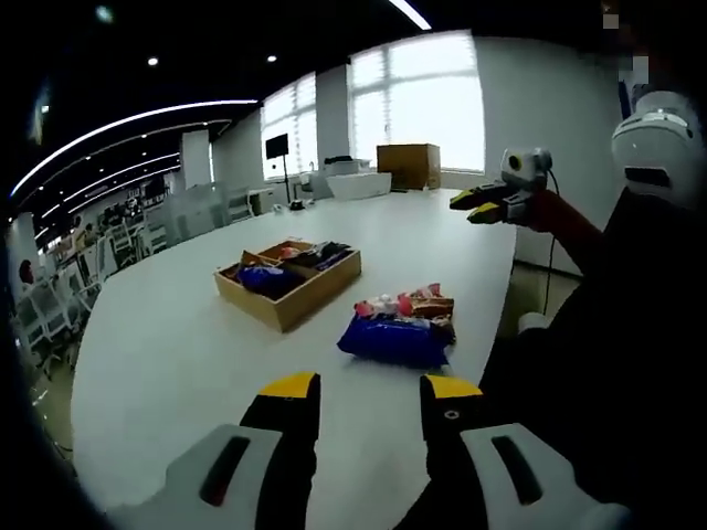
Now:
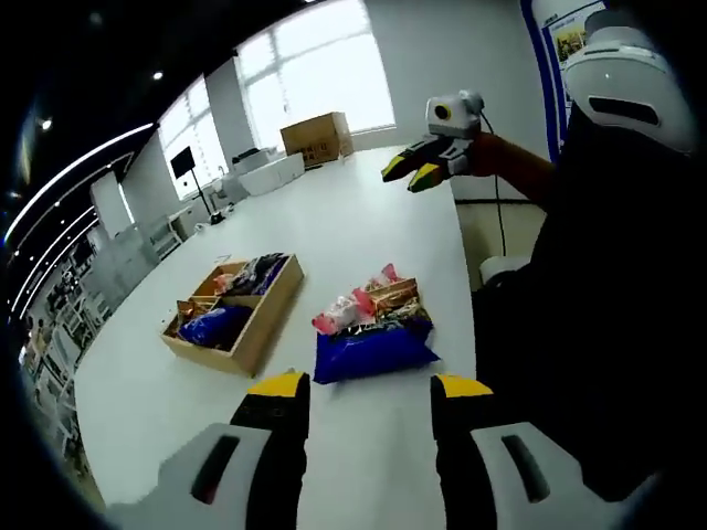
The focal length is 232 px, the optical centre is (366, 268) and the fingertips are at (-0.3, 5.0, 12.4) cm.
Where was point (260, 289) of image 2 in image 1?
[320, 266]
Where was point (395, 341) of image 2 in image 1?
[417, 339]
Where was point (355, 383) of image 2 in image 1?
[372, 362]
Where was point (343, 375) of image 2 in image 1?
[364, 352]
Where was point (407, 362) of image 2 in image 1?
[421, 358]
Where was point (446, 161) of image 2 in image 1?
[507, 205]
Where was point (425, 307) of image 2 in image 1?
[454, 326]
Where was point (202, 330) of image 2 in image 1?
[260, 276]
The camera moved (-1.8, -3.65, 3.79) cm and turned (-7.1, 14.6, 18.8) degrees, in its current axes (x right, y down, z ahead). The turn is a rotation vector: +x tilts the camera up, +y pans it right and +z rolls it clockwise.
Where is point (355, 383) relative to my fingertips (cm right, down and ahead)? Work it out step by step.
In image 1: (372, 362)
Lens distortion: too large to triangulate
Depth ~ 21.0 cm
Right of the camera ~ -1.2 cm
Down from the camera ~ 11.5 cm
Offset = (right, down, depth) - fingertips = (-1.2, 11.5, 21.0) - (-0.3, 5.0, 12.4) = (-0.9, 6.5, 8.6) cm
Between the fingers? no
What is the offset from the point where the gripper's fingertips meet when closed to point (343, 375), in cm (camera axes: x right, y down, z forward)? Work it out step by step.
In image 1: (364, 352)
Lens distortion: too large to triangulate
Depth ~ 19.8 cm
Right of the camera ~ -2.2 cm
Down from the camera ~ 10.0 cm
Offset = (right, down, depth) - fingertips = (-2.2, 10.0, 19.8) - (-0.3, 5.0, 12.4) = (-1.9, 5.0, 7.4) cm
Between the fingers? no
